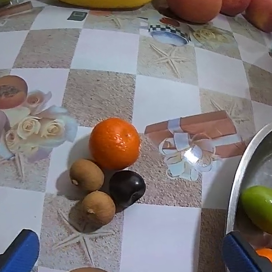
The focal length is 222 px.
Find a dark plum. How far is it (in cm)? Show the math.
Position in the image: (127, 187)
Edges: (110, 195), (144, 179)
Apparent span = √((144 - 110)² + (195 - 179)²) = 38 px
True span ≈ 2.8 cm
Depth = focal length · true span / apparent span = 222 · 2.8 / 38 = 16.4 cm
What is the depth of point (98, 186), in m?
0.164
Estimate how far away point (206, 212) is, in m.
0.184
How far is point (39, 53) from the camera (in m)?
0.205
